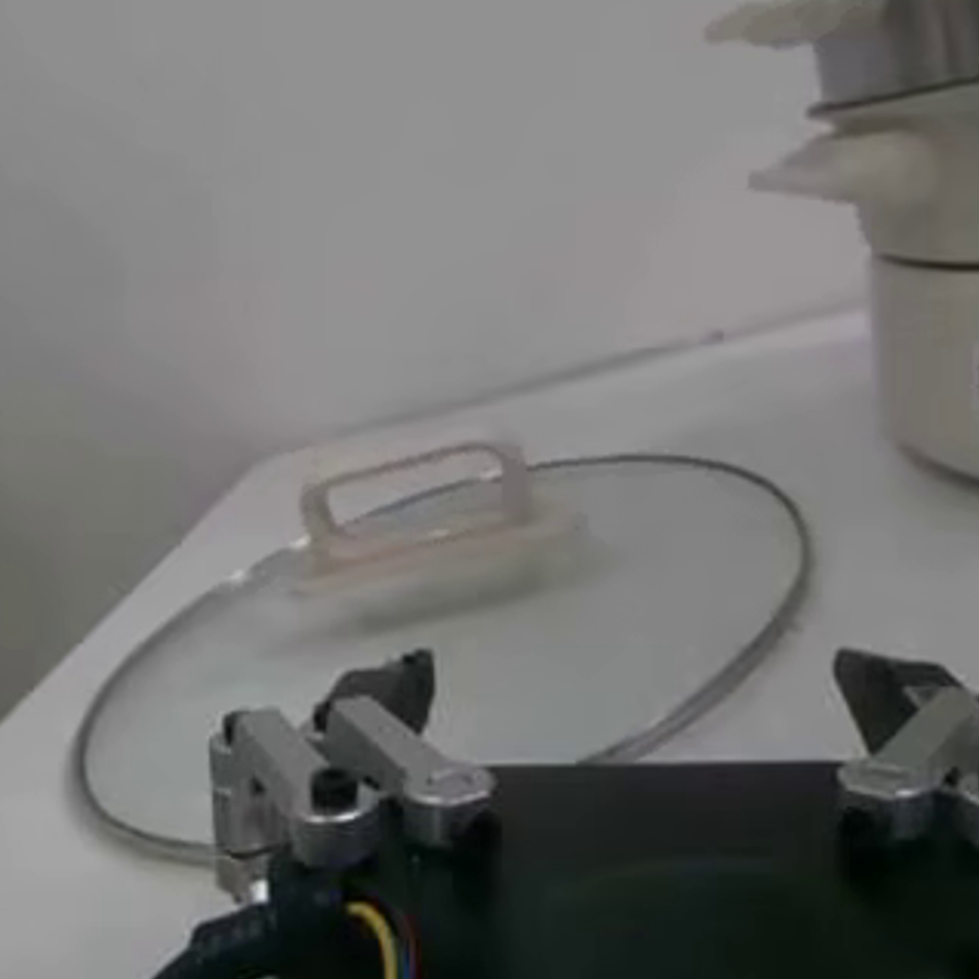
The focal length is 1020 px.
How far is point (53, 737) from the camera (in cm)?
39.2
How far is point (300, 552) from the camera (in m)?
0.522
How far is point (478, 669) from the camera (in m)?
0.355
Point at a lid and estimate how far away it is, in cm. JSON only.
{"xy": [592, 580], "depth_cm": 40.1}
